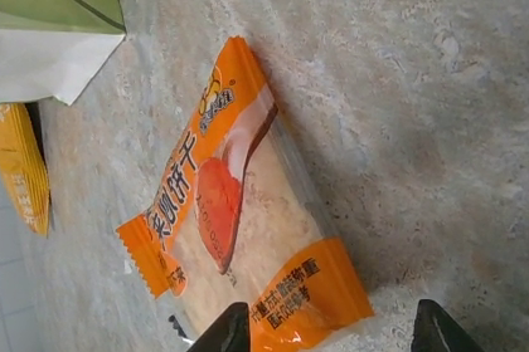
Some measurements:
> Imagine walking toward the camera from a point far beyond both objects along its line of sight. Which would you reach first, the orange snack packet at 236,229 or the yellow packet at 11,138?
the yellow packet
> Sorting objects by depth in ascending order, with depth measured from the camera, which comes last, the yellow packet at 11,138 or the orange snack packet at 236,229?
the yellow packet
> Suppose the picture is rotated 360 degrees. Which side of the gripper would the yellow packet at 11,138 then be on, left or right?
left
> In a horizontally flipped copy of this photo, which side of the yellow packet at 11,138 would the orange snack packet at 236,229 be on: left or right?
left
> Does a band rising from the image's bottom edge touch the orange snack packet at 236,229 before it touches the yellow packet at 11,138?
yes
